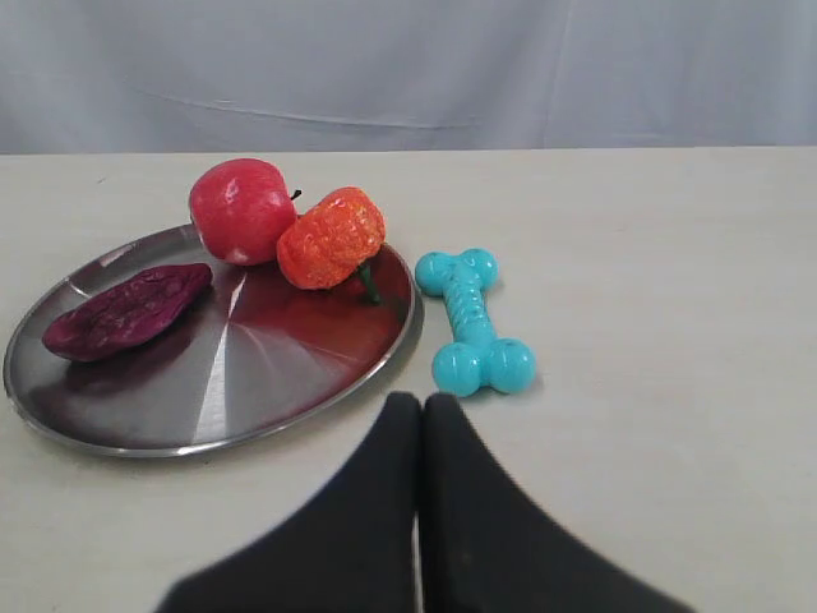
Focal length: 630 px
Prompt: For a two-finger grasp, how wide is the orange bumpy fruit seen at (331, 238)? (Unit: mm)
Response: 54 mm or so.

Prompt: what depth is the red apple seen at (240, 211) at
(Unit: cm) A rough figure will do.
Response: The red apple seen at (240, 211) sits about 46 cm away.

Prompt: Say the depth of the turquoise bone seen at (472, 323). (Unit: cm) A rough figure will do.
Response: 39 cm from the camera.

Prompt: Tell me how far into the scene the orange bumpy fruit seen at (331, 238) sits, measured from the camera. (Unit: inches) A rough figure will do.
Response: About 17 in.

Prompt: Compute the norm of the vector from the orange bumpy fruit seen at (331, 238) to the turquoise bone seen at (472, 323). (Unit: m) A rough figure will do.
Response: Just about 0.12 m.

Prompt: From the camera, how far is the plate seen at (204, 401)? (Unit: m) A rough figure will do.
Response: 0.38 m or so.

